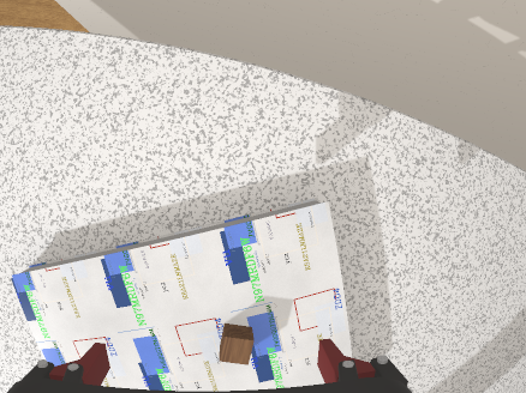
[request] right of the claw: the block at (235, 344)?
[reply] Yes
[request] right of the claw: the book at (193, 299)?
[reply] No
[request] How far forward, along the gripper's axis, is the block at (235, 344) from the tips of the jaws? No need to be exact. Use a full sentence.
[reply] Projected onto the approach axis, the distance from the fingertips to the block at (235, 344) comes to 4 cm.
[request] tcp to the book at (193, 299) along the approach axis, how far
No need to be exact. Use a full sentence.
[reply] Along the gripper's pointing direction, the book at (193, 299) lies ahead of the fingertips by 6 cm.
